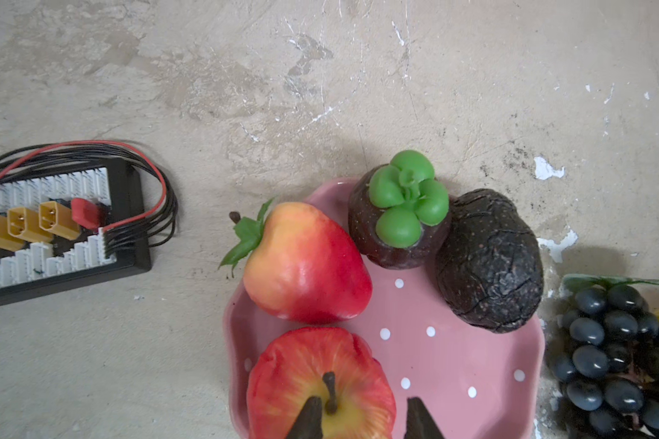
Query: From the wrist camera's point of view, how high or low is the green-topped mangosteen relative to the gripper's aim?
[a] 4 centimeters up [b] 4 centimeters down
Result: [a] 4 centimeters up
Query: how do i move the hand so it points straight at the dark bumpy avocado, left/right and up/down
[a] 7 centimeters to the right, 2 centimeters up [b] 7 centimeters to the left, 2 centimeters up
Result: [a] 7 centimeters to the right, 2 centimeters up
Query: how much left or right till im lined up with the pink dotted fruit bowl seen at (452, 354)
[a] 6 centimeters to the left [b] 6 centimeters to the right
Result: [b] 6 centimeters to the right
Query: how far till the fingertips are even with the dark bumpy avocado
[a] 3 centimeters [b] 7 centimeters
Result: [b] 7 centimeters
Query: How far does the pink dotted fruit bowl lie from the point of view of this shot?
[a] 19 centimeters [b] 10 centimeters
Result: [a] 19 centimeters
